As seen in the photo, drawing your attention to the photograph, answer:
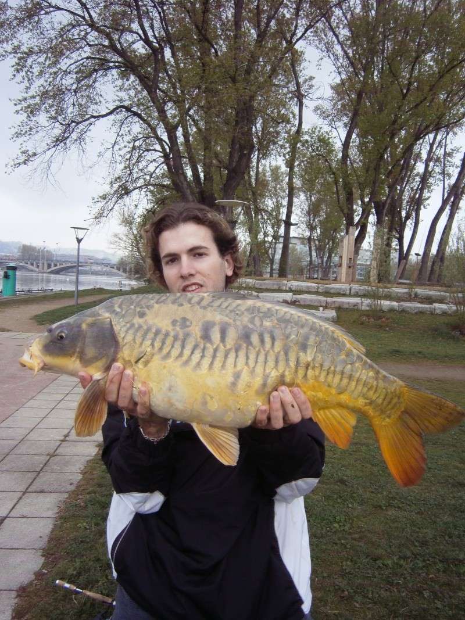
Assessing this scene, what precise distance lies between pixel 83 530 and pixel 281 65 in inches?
787

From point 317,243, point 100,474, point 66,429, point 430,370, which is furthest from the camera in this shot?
point 317,243

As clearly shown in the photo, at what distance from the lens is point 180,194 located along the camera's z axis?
21641 millimetres

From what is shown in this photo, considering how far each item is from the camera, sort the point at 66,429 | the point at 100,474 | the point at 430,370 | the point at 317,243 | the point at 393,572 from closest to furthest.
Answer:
the point at 393,572, the point at 100,474, the point at 66,429, the point at 430,370, the point at 317,243

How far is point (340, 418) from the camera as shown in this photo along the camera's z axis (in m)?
1.99

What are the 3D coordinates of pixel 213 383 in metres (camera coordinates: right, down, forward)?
(-0.08, 0.29, 1.84)

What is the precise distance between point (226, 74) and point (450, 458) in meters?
15.8

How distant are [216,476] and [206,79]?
17629mm

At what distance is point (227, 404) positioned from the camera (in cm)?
184

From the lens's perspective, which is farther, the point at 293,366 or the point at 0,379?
the point at 0,379

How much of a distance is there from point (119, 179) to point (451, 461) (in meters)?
18.1

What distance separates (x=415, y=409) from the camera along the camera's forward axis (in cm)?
201

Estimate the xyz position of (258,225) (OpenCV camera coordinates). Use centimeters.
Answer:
(170, -558, 3077)

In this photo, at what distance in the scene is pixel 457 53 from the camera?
1894cm

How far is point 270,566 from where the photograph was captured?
1859mm

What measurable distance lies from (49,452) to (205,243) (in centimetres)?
384

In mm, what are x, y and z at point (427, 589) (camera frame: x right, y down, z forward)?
(1328, 1905, 3189)

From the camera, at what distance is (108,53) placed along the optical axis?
61.7ft

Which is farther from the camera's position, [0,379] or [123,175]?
[123,175]

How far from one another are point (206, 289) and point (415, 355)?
31.4 ft

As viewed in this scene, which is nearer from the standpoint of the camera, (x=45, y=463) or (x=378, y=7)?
(x=45, y=463)

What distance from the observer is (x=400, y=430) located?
2.03 m

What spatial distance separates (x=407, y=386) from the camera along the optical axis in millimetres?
2008
